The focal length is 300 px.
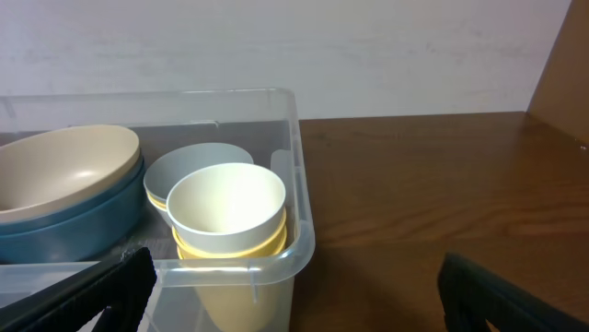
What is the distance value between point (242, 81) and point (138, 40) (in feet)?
0.63

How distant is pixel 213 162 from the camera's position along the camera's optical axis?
38.4 cm

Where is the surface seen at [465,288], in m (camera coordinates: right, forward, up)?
(0.047, 0.081, -0.034)

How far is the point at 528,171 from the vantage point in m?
0.44

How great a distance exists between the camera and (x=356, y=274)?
29.8 centimetres

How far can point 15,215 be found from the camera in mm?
238

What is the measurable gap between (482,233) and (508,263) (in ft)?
0.14

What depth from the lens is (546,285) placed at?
0.28m

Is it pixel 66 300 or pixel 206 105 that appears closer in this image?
pixel 66 300

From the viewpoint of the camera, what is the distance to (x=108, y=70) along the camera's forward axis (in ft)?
1.79

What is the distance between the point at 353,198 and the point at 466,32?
400 mm

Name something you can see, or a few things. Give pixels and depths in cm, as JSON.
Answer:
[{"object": "blue bowl", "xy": [63, 230], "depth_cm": 26.4}]

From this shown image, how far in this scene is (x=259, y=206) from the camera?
22.3cm

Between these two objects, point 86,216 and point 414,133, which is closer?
point 86,216

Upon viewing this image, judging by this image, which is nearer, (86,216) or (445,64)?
(86,216)

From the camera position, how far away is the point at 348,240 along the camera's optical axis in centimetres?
33.7

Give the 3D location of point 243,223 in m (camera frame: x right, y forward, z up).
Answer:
(-0.037, 0.229, -0.045)

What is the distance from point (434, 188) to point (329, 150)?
17.7 centimetres
